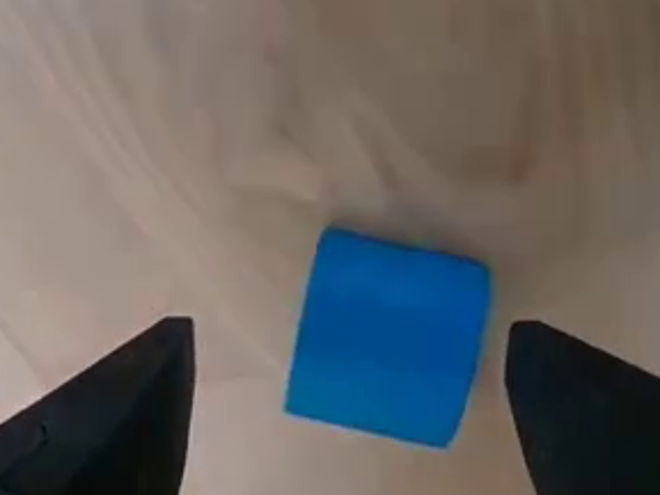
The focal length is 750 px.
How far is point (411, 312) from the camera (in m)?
0.115
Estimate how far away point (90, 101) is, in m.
0.121
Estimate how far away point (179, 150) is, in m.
0.124
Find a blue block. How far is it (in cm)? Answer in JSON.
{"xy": [388, 335], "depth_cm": 11.6}
